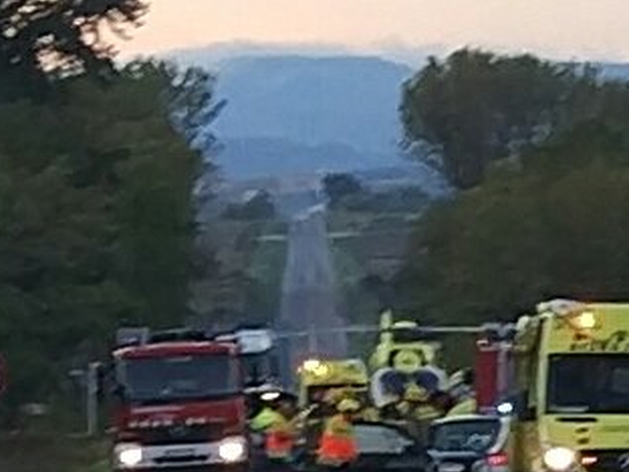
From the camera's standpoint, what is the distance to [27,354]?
79.7 meters

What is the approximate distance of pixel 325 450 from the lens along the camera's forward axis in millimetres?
55191

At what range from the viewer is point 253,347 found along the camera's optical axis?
72909 millimetres

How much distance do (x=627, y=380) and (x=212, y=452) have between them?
22.8 meters

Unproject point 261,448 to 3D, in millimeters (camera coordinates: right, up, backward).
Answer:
(-958, -3808, -65278)

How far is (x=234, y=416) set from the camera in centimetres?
6206

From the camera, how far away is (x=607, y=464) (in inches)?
1551

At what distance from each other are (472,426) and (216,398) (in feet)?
28.2

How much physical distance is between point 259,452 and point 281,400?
1.64 meters

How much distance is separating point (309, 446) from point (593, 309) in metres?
16.0

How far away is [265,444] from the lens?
6187cm

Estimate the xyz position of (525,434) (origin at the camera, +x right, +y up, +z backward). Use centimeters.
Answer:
(239, -225, -4127)

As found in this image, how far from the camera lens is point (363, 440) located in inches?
2187

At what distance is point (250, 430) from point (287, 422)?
5.91 meters

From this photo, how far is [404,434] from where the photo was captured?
56.3 m

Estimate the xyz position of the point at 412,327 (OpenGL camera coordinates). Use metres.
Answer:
(2.14, -2.01, -79.89)

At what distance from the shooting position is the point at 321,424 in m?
56.3
